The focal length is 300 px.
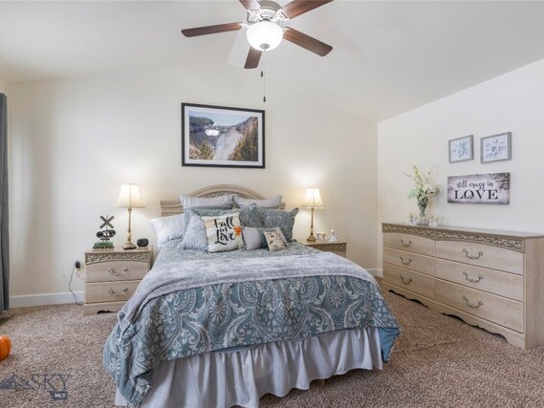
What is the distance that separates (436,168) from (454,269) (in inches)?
49.9

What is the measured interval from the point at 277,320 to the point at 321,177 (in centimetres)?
288

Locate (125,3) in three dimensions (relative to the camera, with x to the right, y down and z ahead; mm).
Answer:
(-1140, -1562, 2261)

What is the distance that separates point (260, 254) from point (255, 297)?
858mm

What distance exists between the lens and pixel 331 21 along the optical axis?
265cm

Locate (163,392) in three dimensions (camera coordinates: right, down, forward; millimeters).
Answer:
(-562, 968, 1500)

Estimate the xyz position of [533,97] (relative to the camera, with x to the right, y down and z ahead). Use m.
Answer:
(2.25, -0.92, 2.64)

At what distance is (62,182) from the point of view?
127 inches

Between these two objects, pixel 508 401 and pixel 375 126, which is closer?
pixel 508 401

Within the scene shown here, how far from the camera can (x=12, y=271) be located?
311 cm

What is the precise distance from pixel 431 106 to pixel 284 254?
8.77 feet

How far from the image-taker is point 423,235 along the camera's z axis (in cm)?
328

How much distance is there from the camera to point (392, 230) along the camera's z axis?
3.71 metres

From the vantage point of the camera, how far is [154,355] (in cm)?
146

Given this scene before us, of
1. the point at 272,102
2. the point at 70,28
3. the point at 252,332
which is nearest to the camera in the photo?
the point at 252,332

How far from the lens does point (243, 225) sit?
2911 mm

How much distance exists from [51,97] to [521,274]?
15.8 ft

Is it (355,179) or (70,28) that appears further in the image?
(355,179)

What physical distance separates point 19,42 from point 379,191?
4467 millimetres

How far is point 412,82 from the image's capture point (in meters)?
3.33

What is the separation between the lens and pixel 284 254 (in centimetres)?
250

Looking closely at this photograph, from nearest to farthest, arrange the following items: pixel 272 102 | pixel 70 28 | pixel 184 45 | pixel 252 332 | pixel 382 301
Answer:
1. pixel 252 332
2. pixel 382 301
3. pixel 70 28
4. pixel 184 45
5. pixel 272 102

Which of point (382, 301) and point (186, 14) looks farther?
point (186, 14)
